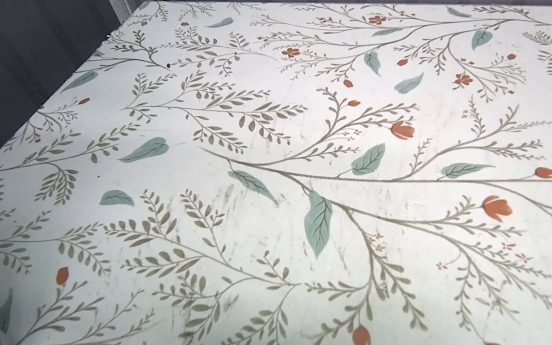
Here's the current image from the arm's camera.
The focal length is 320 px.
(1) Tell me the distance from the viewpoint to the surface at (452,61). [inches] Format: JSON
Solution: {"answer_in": 10.0}
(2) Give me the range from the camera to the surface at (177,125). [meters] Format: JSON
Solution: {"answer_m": 0.248}
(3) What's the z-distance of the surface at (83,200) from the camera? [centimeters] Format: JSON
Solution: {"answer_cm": 21.3}
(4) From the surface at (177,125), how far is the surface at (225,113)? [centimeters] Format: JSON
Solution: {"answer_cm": 3.5}
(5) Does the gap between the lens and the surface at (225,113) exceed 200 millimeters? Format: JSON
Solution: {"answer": true}
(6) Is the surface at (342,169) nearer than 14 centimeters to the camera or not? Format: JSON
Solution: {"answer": false}
